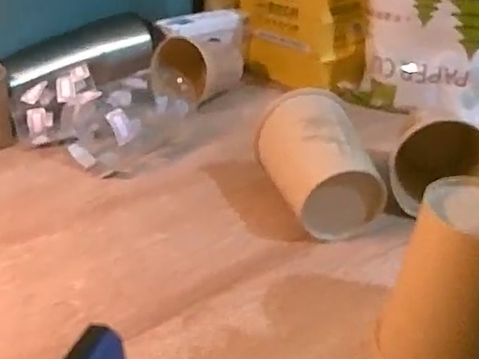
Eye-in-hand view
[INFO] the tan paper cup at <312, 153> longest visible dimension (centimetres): 10.1
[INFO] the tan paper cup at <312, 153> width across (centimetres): 5.7
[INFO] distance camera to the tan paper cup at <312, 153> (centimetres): 28.7
